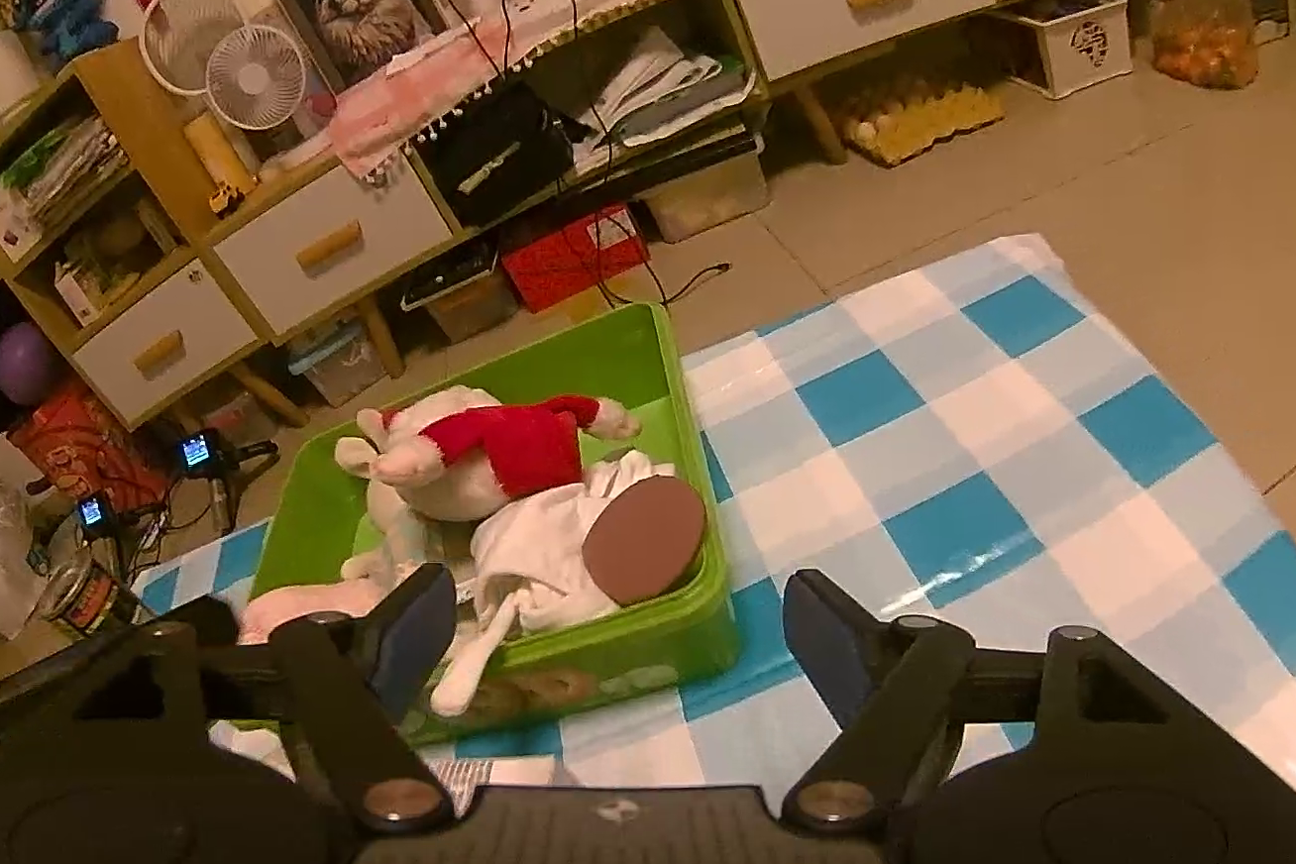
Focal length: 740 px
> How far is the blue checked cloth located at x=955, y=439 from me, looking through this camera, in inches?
Maybe 12.8 in.
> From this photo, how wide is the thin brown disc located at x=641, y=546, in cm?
I'd estimate 5.0 cm.
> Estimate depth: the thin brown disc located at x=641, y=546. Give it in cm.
26.8 cm from the camera.
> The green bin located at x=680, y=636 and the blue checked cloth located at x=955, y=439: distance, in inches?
They're about 6.5 in apart.
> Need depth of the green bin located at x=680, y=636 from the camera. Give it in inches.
10.4 in or so.
